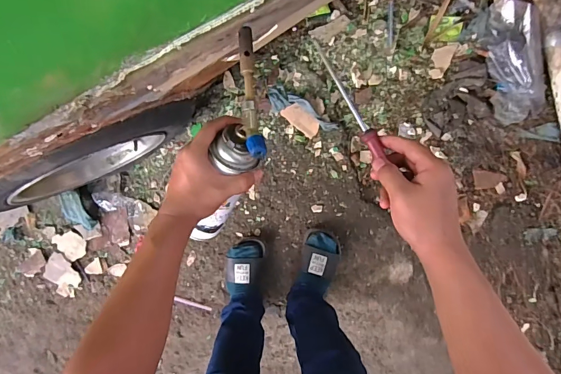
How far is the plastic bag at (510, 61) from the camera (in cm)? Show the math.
Edges: (493, 2), (535, 115)
True span ≈ 30.2 cm
Apparent span = √((535 - 493)² + (115 - 2)²) = 121 px
Focal length ≈ 380 px
Distance from the camera = focal length · true span / apparent span = 380 · 30.2 / 121 = 94.8 cm
